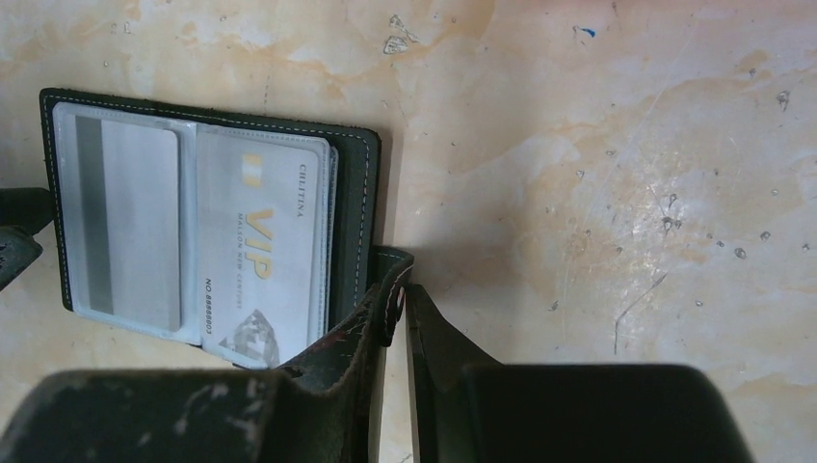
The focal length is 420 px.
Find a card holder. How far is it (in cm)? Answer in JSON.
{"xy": [205, 195], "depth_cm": 15.9}
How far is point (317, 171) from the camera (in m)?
0.144
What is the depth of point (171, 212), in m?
0.164
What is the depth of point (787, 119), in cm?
11.0
